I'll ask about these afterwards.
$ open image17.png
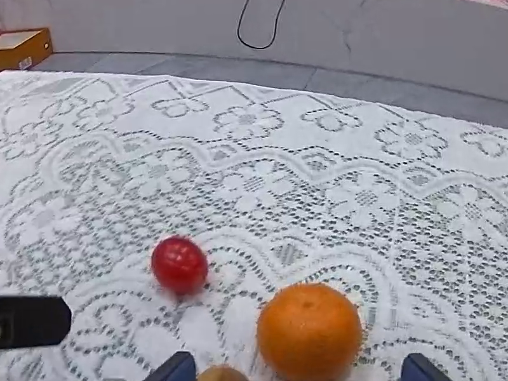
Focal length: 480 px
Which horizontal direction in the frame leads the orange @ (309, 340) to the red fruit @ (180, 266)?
left

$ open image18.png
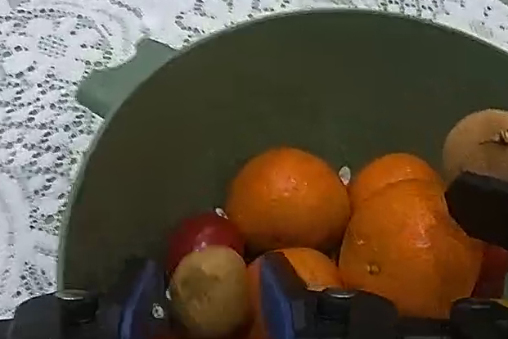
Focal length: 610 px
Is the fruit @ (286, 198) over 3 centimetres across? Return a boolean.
true

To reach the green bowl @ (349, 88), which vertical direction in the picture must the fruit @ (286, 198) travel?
up

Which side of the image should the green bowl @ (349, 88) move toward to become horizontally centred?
left

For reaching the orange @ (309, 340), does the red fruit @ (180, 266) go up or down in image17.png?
down

